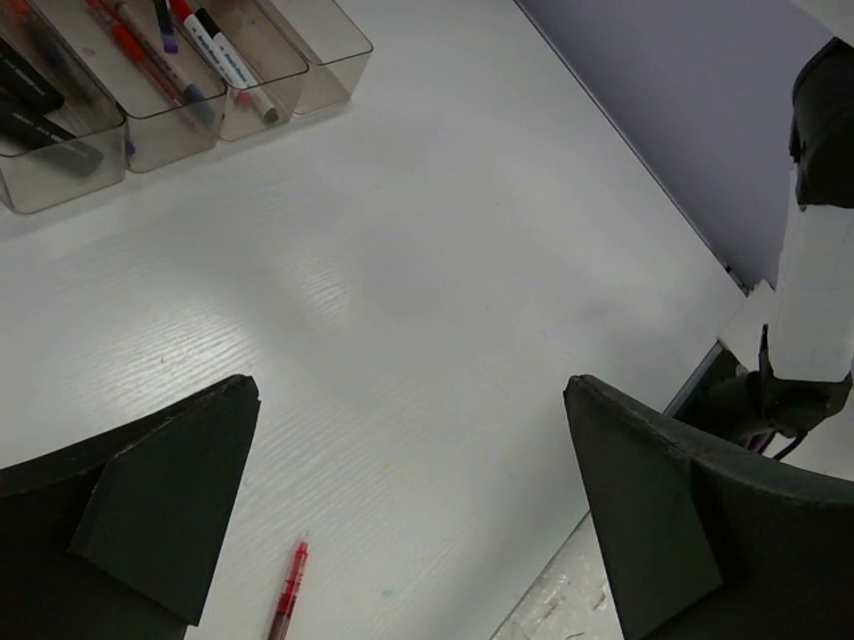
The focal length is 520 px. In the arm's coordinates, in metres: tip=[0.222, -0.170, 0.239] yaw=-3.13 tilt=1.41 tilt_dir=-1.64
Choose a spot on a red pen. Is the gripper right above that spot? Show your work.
Red pen: pixel (300, 556)
Where the gripper would land: (264, 512)
Gap right in the image ≈ 0.026 m
Gap up in the image ≈ -0.026 m
Image right, in the arm's axes = (cos(yaw), sin(yaw)) = (cos(-3.13), sin(-3.13)) = (-1.000, -0.012)
Image up, in the arm's axes = (-sin(yaw), cos(yaw)) = (0.012, -1.000)
Move = gap right × image right + gap up × image up = 0.026 × (-1.000, -0.012) + (-0.026) × (0.012, -1.000) = (-0.026, 0.026) m
Target = tip + move = (0.222, -0.170) + (-0.026, 0.026) = (0.196, -0.144) m
Length of the move = √((-0.026)² + 0.026²) = 0.037 m
Lined up (within 0.02 m)? 0.037 ≥ 0.02, so no
